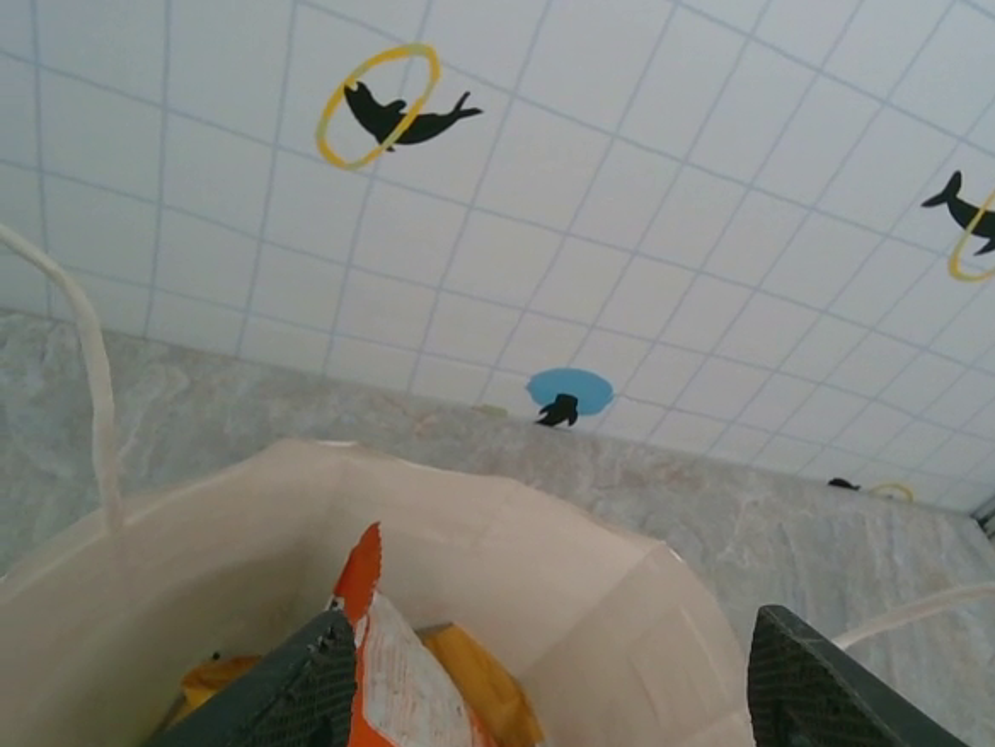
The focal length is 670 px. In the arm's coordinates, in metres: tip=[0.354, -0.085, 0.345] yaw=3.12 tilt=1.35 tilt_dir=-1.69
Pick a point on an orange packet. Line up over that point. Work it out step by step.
Orange packet: at (411, 700)
Where the gripper would land: below the picture
Gap right in the picture ~ 0.006 m
Gap up in the picture ~ 0.051 m
Picture right, in the arm's axes = (cos(yaw), sin(yaw)) = (cos(3.12), sin(3.12)) = (-1.000, 0.022)
Picture up, in the arm's axes = (-sin(yaw), cos(yaw)) = (-0.022, -1.000)
Move = gap right * picture right + gap up * picture up = 0.006 * (-1.000, 0.022) + 0.051 * (-0.022, -1.000) = (-0.007, -0.051) m
New position = tip + move = (0.354, -0.085) + (-0.007, -0.051) = (0.347, -0.136) m
Distance to move = sqrt((-0.007)**2 + (-0.051)**2) = 0.051 m
Lined up already (within 0.02 m)? 0.051 >= 0.02, so no
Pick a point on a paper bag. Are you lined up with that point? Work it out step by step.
Paper bag: at (563, 565)
Where the gripper would land: below the picture
Gap right in the picture ~ 0.052 m
Gap up in the picture ~ 0.102 m
Picture right, in the arm's axes = (cos(yaw), sin(yaw)) = (cos(3.12), sin(3.12)) = (-1.000, 0.022)
Picture up, in the arm's axes = (-sin(yaw), cos(yaw)) = (-0.022, -1.000)
Move = gap right * picture right + gap up * picture up = 0.052 * (-1.000, 0.022) + 0.102 * (-0.022, -1.000) = (-0.054, -0.101) m
New position = tip + move = (0.354, -0.085) + (-0.054, -0.101) = (0.300, -0.186) m
Distance to move = sqrt((-0.054)**2 + (-0.101)**2) = 0.115 m
Lined up (within 0.02 m)? 0.115 >= 0.02, so no
